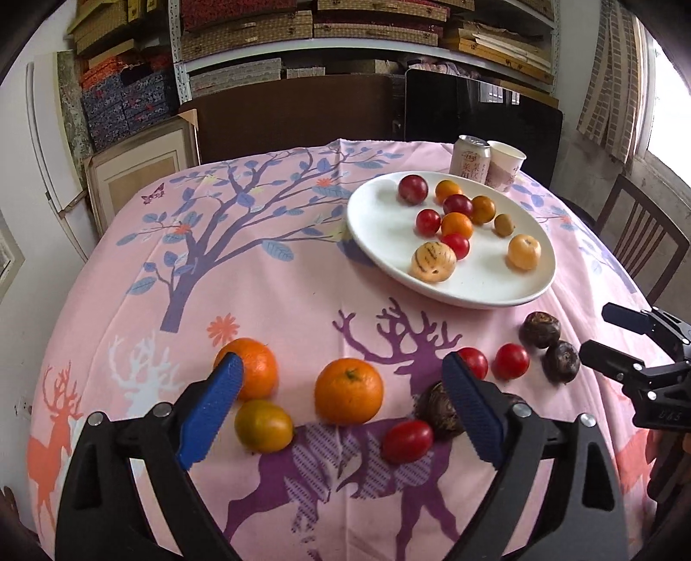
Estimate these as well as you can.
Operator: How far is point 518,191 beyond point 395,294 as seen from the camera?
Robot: 14.8 cm.
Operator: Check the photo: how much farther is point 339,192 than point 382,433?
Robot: Around 21.8 cm deeper.
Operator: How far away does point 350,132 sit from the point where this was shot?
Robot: It's roughly 98.2 cm from the lens.
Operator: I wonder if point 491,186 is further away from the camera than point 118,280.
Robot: yep
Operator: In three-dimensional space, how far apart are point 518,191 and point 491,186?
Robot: approx 7.1 cm
